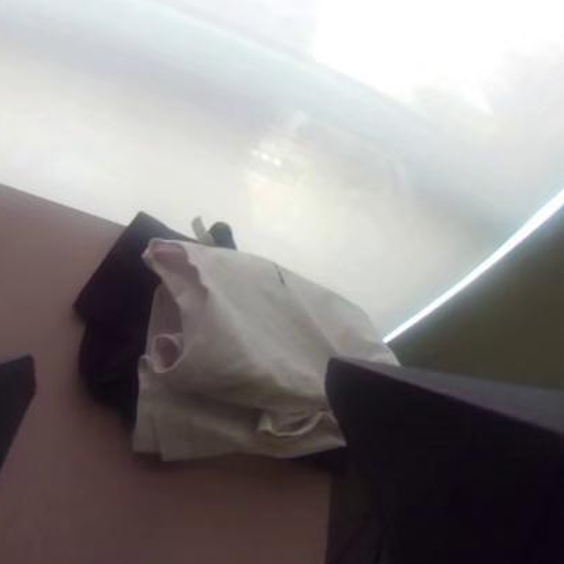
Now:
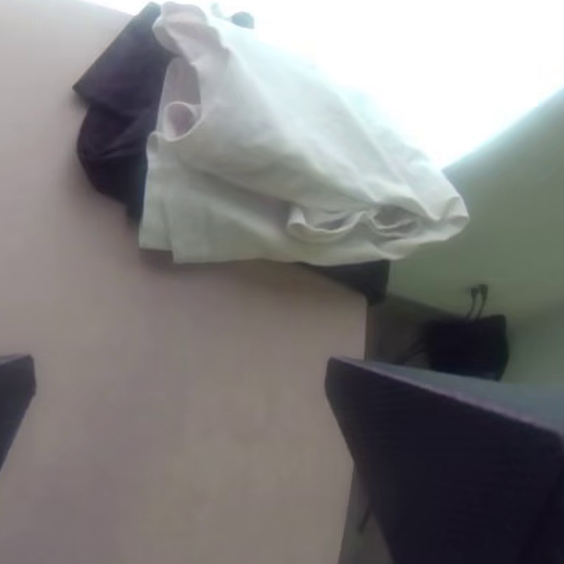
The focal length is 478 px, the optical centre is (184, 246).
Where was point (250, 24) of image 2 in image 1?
[227, 236]
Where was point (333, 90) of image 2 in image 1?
[299, 304]
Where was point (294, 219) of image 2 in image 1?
[262, 426]
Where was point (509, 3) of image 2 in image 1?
[468, 179]
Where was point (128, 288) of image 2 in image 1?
[123, 483]
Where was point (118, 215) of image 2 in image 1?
[114, 421]
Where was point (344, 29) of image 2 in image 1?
[316, 219]
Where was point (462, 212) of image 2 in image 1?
hidden
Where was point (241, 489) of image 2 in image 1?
out of view
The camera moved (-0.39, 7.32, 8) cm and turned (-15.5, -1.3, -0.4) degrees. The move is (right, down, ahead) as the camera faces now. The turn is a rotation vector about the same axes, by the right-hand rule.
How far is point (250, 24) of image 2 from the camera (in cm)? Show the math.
Same point in image 1: (227, 236)
Lens distortion: too large to triangulate
Depth ≈ 46.6 cm
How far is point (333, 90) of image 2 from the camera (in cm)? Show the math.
Same point in image 1: (299, 304)
Lens distortion: too large to triangulate
Depth ≈ 41.5 cm
